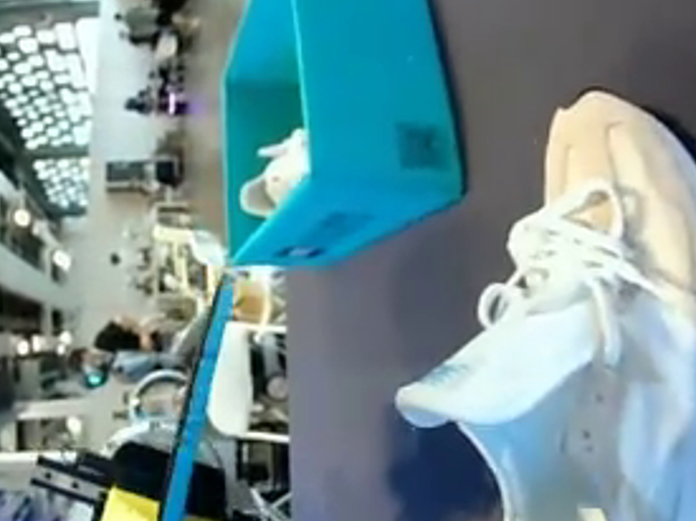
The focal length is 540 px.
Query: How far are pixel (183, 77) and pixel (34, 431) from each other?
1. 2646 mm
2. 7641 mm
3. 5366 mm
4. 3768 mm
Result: 3
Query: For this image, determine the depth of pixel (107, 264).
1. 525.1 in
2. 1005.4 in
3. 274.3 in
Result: 3
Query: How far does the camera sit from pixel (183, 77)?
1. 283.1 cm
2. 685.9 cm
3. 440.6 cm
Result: 2
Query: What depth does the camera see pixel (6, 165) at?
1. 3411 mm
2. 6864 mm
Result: 2
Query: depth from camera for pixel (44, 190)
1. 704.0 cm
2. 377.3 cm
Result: 1
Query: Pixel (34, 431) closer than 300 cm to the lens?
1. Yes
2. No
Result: 2
